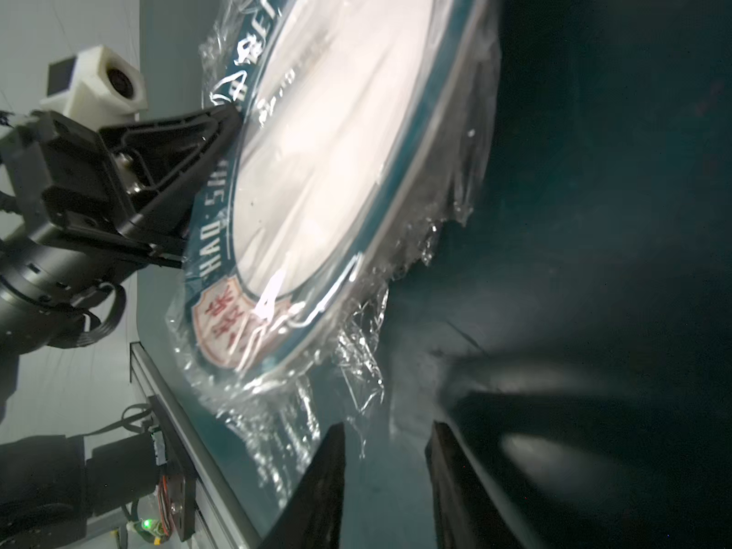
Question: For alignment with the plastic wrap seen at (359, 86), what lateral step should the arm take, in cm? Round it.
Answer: 1 to the left

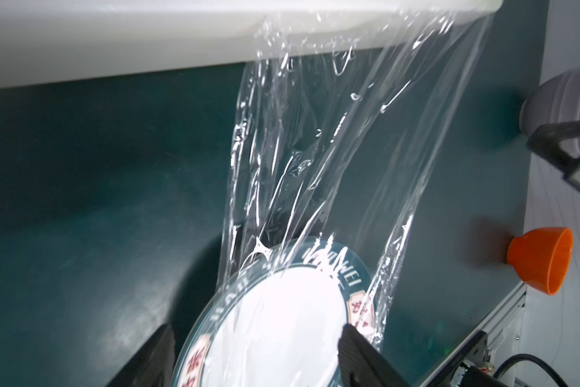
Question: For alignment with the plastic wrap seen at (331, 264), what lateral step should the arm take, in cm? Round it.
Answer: 6 to the right

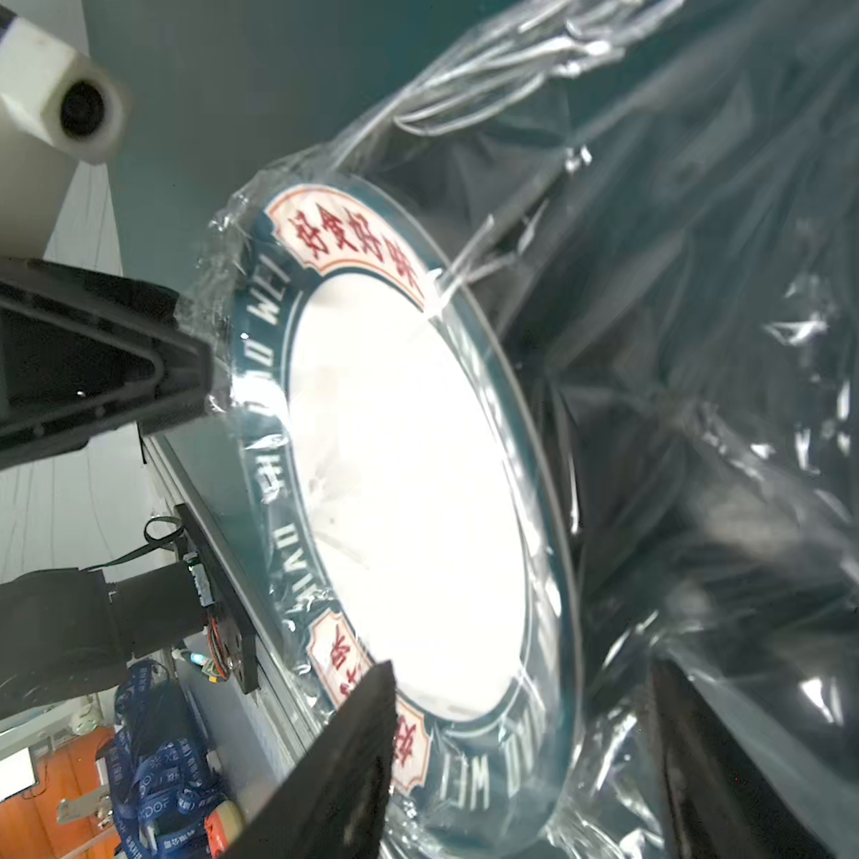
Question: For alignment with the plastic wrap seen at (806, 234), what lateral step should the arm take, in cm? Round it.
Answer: 4 to the right

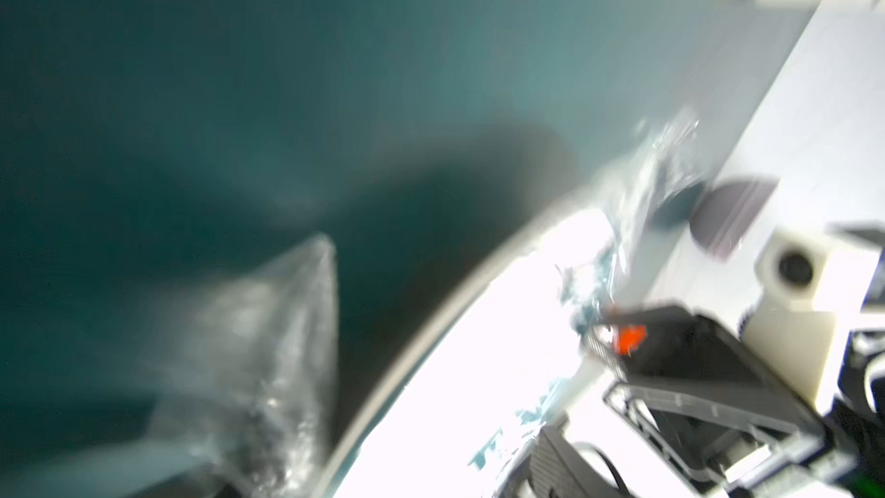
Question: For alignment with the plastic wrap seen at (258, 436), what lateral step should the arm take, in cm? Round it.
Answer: 4 to the left

